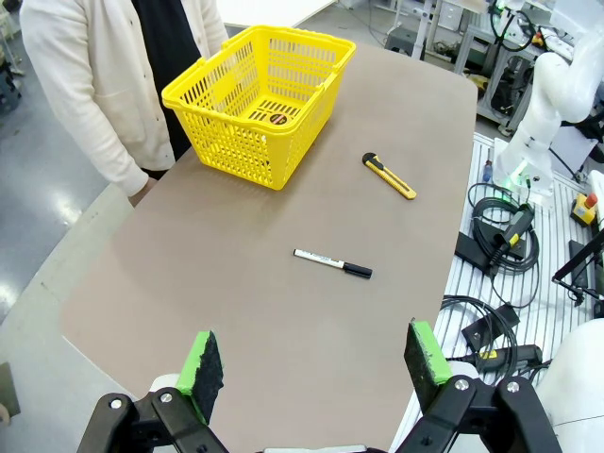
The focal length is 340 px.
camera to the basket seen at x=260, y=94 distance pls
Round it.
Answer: 81 cm
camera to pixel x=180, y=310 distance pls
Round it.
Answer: 52 cm
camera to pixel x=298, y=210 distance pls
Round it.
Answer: 64 cm
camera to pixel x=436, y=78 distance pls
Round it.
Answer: 95 cm
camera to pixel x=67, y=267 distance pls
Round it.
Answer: 153 cm
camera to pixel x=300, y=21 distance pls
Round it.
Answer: 121 cm
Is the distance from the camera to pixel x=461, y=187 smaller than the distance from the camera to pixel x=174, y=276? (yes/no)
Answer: no
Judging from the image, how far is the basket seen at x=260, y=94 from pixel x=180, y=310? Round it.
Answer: 56 cm
